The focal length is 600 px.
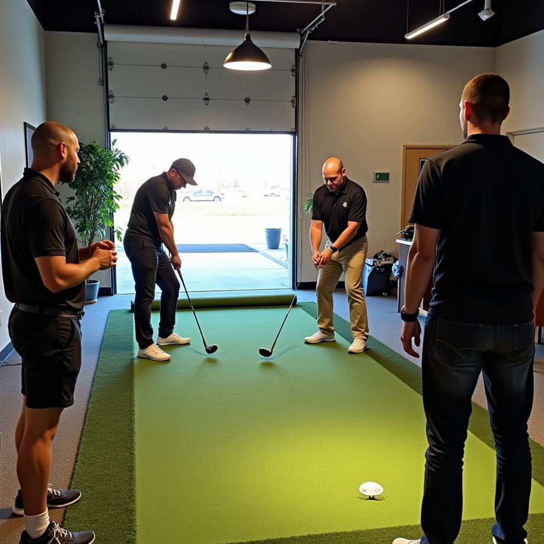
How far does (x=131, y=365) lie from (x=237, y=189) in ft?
17.8

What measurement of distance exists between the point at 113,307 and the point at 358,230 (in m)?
3.49

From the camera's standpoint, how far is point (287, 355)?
5076 millimetres

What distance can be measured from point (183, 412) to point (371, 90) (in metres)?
6.27

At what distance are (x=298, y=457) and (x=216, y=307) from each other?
3.89 meters

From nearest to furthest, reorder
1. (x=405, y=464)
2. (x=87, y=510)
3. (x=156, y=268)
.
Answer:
(x=87, y=510) < (x=405, y=464) < (x=156, y=268)

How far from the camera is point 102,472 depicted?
9.74ft

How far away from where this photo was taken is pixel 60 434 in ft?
11.5

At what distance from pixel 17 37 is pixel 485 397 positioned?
5444mm

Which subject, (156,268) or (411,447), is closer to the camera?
(411,447)

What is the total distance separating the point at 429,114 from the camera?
29.0ft

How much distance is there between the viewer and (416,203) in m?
2.04

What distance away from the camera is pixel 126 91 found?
7.96 metres

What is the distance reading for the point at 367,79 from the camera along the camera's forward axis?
8577mm

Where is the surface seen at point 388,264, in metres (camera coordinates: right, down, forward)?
(1.61, -0.11, 8.29)

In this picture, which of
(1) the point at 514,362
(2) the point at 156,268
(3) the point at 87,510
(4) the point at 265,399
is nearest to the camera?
(1) the point at 514,362

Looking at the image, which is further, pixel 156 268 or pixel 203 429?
pixel 156 268

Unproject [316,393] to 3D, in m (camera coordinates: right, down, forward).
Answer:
(0.31, 0.85, 4.15)

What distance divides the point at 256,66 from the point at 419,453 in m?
4.19

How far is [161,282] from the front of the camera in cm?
505

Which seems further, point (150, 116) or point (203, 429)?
point (150, 116)

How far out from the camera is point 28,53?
6.50m

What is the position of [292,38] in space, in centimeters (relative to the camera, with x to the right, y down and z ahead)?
(28, -318, 812)
